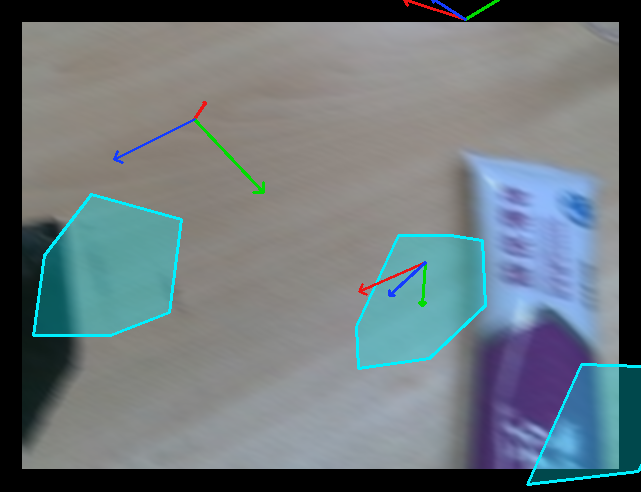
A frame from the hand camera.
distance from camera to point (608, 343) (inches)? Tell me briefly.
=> Point (608, 343) sits about 7.8 inches away.
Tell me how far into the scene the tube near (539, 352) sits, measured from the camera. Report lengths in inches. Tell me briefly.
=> About 6.9 inches from the camera.
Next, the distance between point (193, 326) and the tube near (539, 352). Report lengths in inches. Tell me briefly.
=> Around 4.1 inches.
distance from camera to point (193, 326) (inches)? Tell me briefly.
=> The camera is 7.9 inches from point (193, 326).
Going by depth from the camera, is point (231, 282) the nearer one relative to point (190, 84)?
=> Yes.
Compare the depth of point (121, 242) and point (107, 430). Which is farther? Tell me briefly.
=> It would be point (121, 242).
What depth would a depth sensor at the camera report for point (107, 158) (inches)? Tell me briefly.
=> The camera is 9.2 inches from point (107, 158).
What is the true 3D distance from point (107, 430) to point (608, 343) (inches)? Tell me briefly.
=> Best guess: 6.1 inches.
